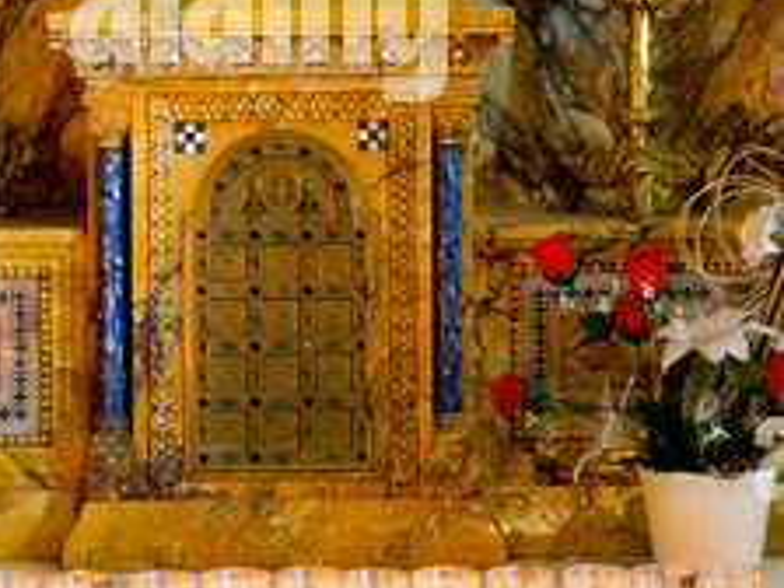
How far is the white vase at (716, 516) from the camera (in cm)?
578.9
